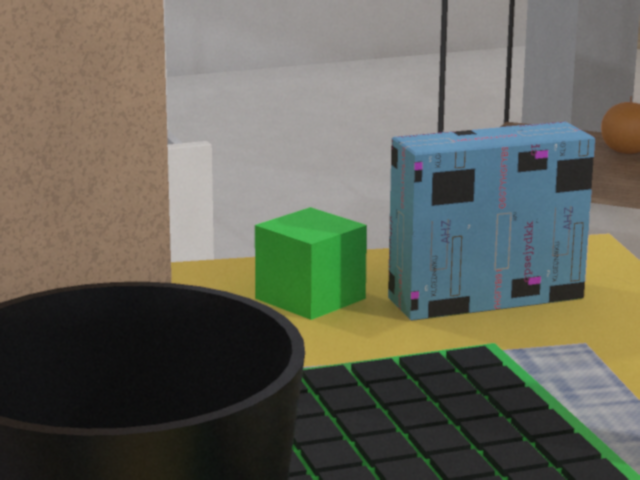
<question>how far past the spot at pixel (143, 410) is the box seen at (489, 218), depth-wise
(in m) Just the number.</question>
<answer>0.243</answer>
<question>how far past the spot at pixel (153, 353) is the block seen at (310, 262), depth-wise
(in m) Just the number.</question>
<answer>0.244</answer>
<question>how far past the spot at pixel (199, 335) is the spot at pixel (601, 146), depth-wise
(in m) Just the number.</question>
<answer>1.794</answer>
<question>how far past the spot at pixel (341, 372) is the spot at pixel (197, 239), depth-wise
(in m) Just the number.</question>
<answer>0.820</answer>
<question>What distance is there between the box seen at (489, 218) and the block seen at (310, 262)? (in m) Just the number.</question>
<answer>0.077</answer>
<question>Find out if the spot at pixel (298, 225) is farther than 1.3 meters from the camera
(Y/N)</question>
<answer>N</answer>
